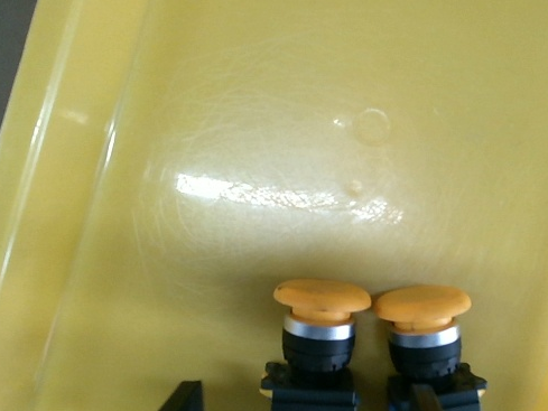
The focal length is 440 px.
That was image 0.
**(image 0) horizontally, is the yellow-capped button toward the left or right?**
right

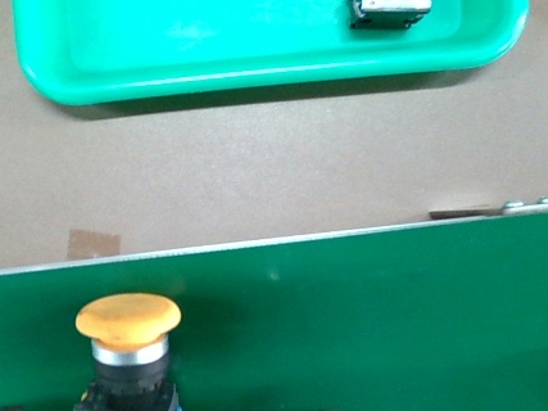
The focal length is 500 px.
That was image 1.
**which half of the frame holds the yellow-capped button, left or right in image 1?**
left

